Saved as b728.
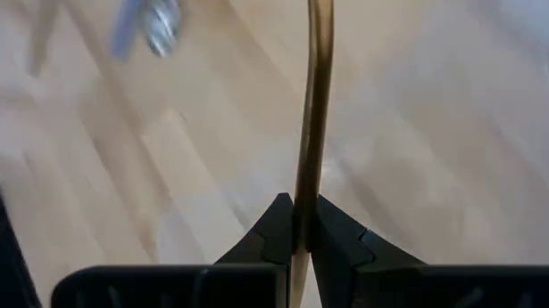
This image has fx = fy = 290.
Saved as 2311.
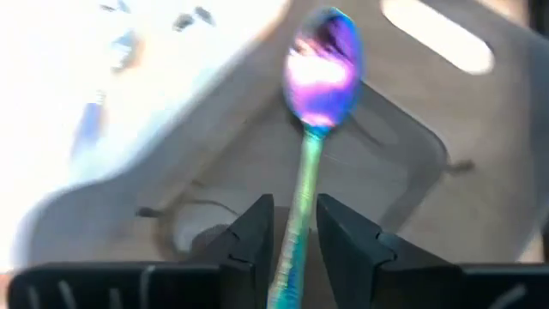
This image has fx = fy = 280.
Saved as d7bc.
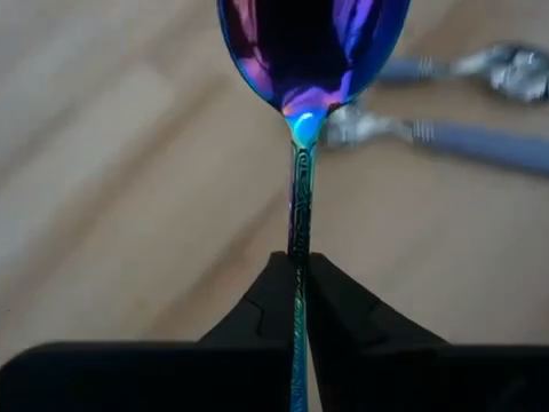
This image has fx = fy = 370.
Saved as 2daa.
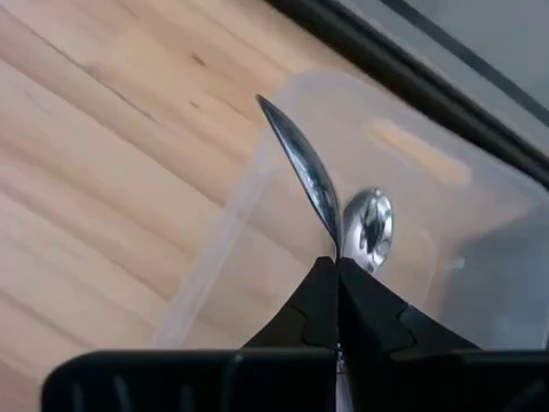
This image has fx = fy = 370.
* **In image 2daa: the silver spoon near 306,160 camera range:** 11.0 centimetres
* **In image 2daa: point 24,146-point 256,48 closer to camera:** Point 24,146
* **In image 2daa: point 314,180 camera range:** 10.9 centimetres
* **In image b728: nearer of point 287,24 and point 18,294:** Point 287,24
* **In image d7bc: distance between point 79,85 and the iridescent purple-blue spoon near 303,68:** 19.7 centimetres
